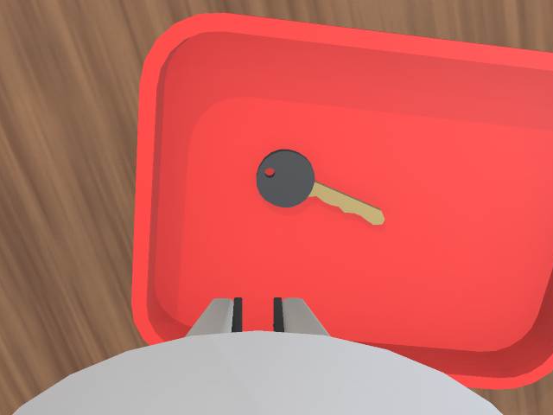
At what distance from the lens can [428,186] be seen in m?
0.226

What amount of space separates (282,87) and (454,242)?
9.8cm

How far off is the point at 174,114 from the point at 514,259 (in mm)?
156

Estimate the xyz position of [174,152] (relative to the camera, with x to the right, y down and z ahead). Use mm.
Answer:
(-40, -22, 217)

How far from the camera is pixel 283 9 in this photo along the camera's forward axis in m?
0.204

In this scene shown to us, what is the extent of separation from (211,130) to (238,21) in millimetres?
47

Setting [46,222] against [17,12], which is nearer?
[17,12]

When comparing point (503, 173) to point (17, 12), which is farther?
point (503, 173)

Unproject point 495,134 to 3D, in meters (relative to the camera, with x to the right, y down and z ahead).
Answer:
(0.087, -0.029, 0.220)

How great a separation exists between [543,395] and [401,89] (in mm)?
167

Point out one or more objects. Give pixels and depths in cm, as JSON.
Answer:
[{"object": "key", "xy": [303, 185], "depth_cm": 22.0}, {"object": "tray", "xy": [398, 141], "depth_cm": 21.9}]

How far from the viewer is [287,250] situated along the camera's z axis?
23.3cm

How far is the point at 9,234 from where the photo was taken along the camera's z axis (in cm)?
22.9

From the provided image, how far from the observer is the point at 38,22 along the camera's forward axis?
0.661 ft

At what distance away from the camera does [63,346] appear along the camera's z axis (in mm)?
247

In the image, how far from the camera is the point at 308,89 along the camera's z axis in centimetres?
21.1

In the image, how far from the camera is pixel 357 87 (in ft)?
0.694
